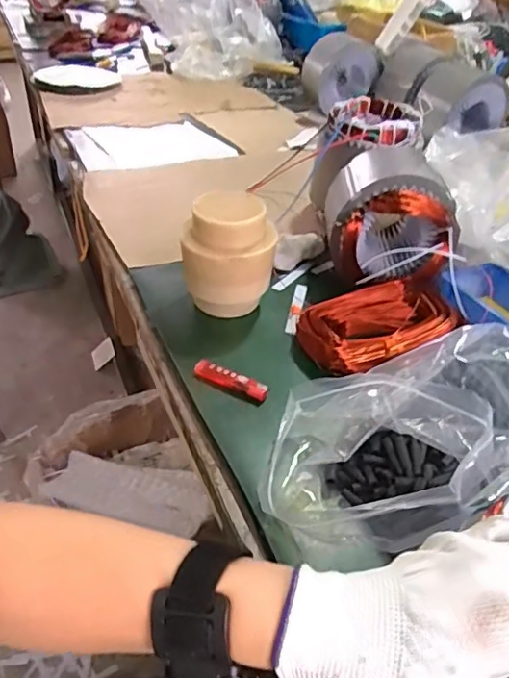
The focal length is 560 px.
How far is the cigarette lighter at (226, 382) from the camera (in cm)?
60.7
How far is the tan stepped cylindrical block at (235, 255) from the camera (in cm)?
68.6
